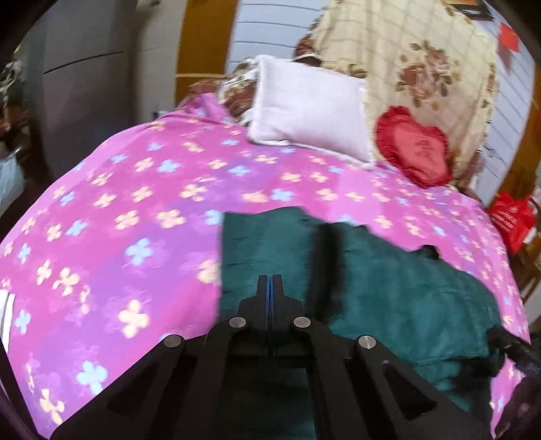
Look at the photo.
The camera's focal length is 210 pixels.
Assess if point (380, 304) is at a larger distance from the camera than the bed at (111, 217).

No

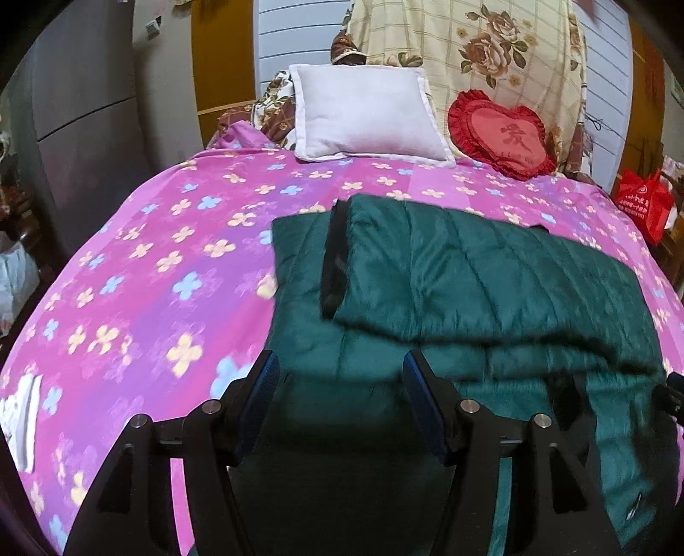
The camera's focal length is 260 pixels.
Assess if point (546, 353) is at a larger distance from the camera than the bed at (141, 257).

No

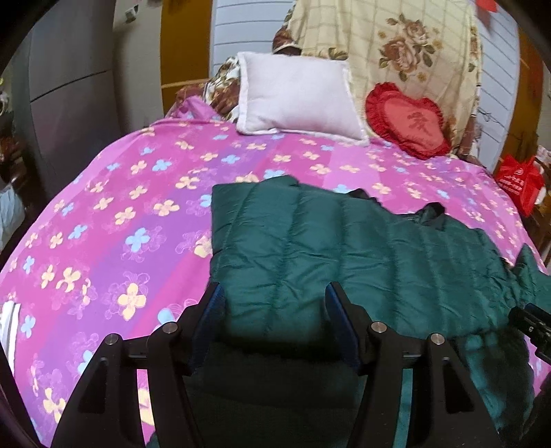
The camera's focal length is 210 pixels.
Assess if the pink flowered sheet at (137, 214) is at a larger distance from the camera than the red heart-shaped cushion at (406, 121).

No

